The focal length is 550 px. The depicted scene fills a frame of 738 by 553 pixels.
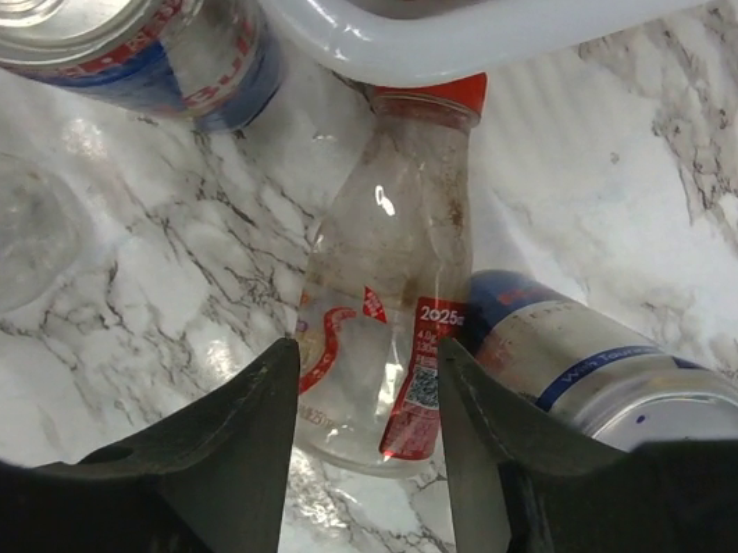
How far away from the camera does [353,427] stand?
17.8 centimetres

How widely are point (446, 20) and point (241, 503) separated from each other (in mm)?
105

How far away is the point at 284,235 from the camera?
229 mm

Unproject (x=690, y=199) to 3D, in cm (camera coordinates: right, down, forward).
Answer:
(14.2, -3.4, 23.4)

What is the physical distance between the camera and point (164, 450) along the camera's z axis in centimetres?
7.7

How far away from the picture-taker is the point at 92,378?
0.24m

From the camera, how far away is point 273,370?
0.390 ft

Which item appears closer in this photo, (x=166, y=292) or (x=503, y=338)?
(x=503, y=338)

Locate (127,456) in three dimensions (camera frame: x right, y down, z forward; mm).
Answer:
(-33, 24, 74)

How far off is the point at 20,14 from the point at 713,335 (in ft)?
0.91

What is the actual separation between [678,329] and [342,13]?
21.2cm

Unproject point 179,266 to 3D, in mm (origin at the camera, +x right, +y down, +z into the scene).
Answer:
(-78, -4, 229)

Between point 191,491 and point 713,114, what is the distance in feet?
0.83

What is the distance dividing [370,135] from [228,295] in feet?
0.29

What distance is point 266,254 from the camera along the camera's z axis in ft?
0.75

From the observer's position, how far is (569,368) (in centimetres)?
12.3

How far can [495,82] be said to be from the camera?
0.22 meters

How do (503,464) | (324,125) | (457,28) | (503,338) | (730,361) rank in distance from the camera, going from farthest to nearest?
1. (730,361)
2. (324,125)
3. (503,338)
4. (457,28)
5. (503,464)

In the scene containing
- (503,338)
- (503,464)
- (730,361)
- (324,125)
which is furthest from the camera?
(730,361)

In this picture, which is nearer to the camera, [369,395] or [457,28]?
[457,28]

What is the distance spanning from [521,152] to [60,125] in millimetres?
186

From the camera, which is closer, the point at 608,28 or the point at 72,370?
the point at 608,28

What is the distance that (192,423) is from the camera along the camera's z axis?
0.09 m
